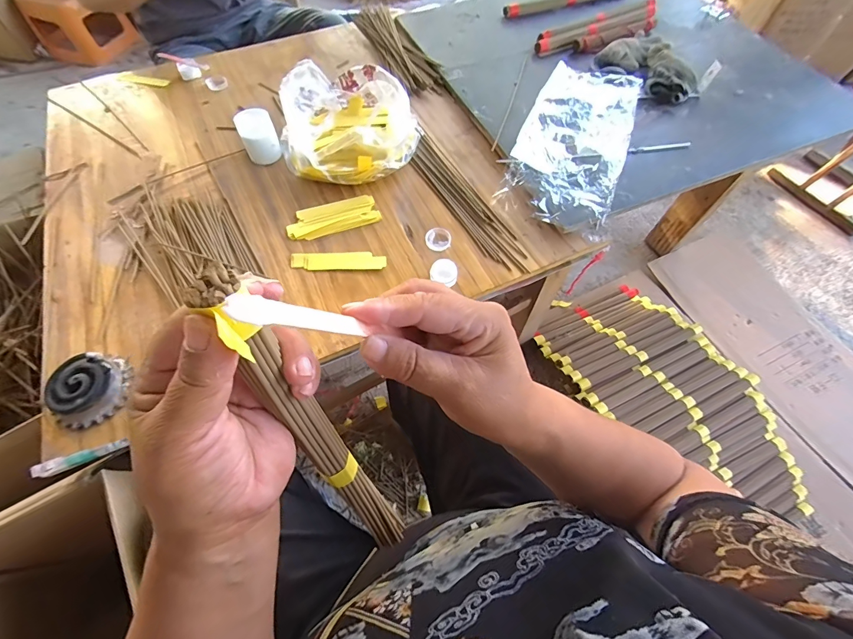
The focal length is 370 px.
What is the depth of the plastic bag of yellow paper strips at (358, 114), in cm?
62.7
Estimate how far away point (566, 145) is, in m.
0.620
